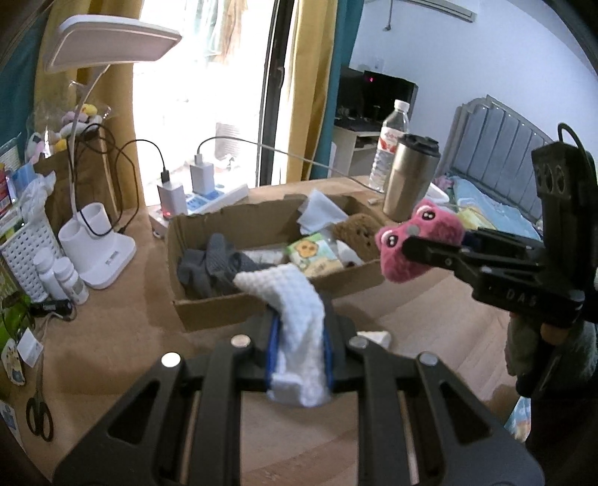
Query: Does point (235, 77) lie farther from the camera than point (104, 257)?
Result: Yes
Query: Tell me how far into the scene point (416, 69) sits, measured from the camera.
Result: ~1.371 m
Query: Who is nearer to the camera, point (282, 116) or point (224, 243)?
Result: Point (224, 243)
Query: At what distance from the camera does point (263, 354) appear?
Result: ~0.074 m
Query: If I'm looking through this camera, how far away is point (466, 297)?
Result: ~0.284 m
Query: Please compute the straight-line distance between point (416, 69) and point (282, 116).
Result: ~1.405 m
